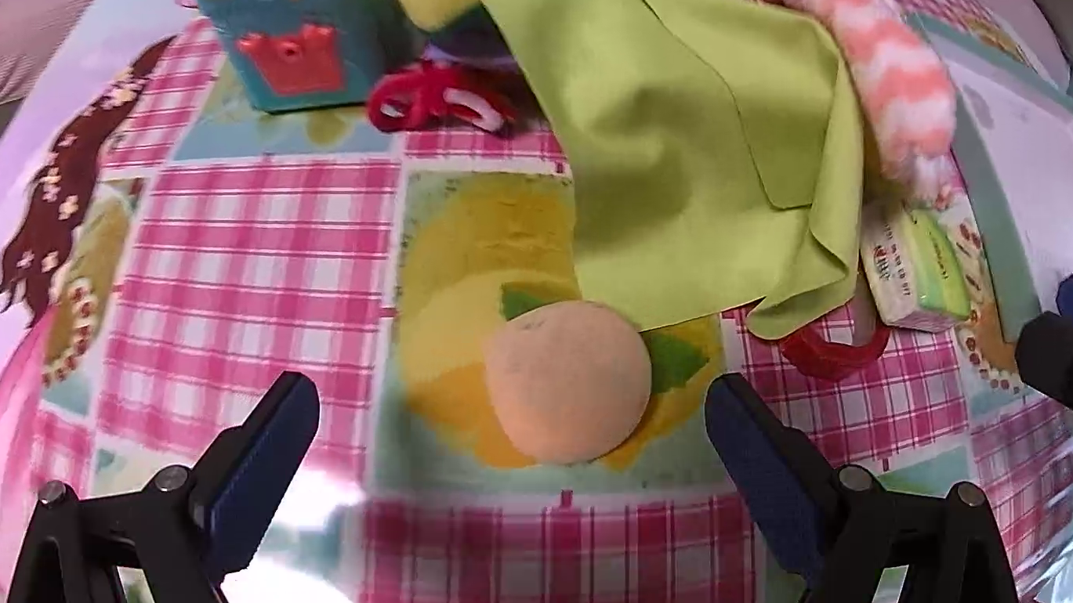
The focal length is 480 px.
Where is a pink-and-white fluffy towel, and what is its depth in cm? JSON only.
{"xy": [904, 91], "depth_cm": 7.8}
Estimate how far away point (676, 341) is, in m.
0.151
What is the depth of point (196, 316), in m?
0.153
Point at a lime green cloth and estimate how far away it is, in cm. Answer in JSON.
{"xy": [705, 119], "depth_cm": 12.8}
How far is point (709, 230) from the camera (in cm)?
15.6
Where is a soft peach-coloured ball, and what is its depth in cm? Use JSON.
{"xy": [565, 370], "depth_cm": 13.3}
